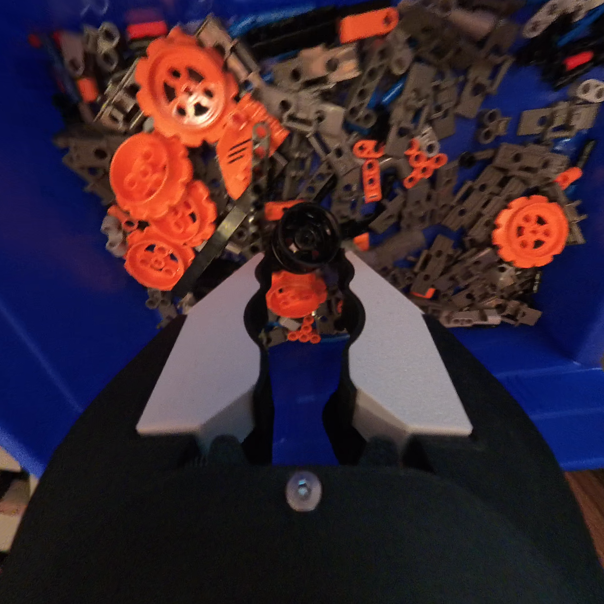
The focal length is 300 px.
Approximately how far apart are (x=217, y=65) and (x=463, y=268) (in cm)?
16.6

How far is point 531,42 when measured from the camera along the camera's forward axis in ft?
0.420

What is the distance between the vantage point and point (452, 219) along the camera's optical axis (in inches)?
6.63

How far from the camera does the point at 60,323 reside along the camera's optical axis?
130 millimetres

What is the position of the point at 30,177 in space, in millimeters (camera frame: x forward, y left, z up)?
(117, 108, 50)

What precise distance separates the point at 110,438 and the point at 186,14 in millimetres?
151

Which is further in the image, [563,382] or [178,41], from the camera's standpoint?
[563,382]

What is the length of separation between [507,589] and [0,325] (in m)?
0.152

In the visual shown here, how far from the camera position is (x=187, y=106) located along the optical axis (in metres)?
0.121

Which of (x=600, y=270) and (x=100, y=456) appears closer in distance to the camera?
(x=100, y=456)

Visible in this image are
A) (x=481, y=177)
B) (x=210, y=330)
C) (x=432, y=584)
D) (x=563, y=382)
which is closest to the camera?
(x=432, y=584)

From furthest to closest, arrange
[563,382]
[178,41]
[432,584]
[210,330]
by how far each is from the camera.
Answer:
[563,382] → [178,41] → [210,330] → [432,584]

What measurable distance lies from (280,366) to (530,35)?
21.6 cm

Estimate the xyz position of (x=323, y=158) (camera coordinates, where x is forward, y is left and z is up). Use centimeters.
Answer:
(14.5, -1.1, 7.3)

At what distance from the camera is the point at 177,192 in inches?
5.09

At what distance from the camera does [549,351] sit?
0.629ft

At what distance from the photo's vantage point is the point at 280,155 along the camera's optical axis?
0.449 ft

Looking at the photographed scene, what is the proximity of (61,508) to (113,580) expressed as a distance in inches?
0.74

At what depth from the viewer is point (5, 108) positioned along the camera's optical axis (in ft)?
0.353

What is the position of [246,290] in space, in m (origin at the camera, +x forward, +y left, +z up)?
(0.104, 0.019, 0.004)

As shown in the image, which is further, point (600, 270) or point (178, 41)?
point (600, 270)

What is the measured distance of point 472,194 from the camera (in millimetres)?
160

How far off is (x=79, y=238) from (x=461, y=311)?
0.226m
